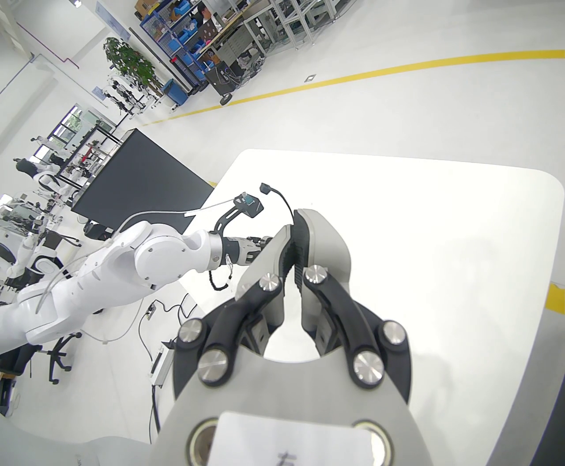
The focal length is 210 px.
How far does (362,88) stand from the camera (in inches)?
78.76

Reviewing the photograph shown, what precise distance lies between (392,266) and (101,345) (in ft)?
10.435

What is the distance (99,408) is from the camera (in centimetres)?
166.5

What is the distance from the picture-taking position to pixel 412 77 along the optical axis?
1.712 metres

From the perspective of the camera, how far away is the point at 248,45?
13.881ft

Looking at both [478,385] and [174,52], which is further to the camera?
[174,52]

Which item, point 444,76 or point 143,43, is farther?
point 143,43

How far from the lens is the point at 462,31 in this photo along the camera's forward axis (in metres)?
1.655

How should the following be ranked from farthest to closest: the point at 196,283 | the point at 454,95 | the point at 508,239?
the point at 454,95 > the point at 196,283 > the point at 508,239

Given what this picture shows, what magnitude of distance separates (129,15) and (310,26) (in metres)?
4.050

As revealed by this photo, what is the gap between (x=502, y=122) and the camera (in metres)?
1.124

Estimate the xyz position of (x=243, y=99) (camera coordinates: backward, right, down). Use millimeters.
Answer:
(-3644, -754, -2152)

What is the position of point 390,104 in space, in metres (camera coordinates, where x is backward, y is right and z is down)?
(-1.683, 0.848, -0.947)

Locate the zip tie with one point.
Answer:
(288,204)

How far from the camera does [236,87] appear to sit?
4.274 metres

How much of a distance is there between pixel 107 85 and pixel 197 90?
2.567 m

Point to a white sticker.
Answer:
(290, 441)

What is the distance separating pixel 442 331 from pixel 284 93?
3.229m

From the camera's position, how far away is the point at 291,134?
88.94 inches
